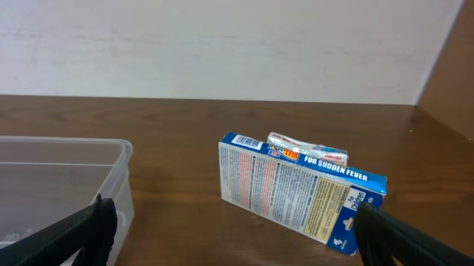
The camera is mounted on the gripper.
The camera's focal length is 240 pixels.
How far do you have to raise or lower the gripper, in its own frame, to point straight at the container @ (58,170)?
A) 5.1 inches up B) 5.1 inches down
B)
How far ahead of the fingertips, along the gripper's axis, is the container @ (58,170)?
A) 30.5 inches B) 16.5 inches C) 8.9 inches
C)
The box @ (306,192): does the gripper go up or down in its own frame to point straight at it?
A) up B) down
B)
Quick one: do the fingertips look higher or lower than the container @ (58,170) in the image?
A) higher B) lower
B)
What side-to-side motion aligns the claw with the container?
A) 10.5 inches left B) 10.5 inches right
A)
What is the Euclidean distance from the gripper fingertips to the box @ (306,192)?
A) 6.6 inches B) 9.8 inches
A)
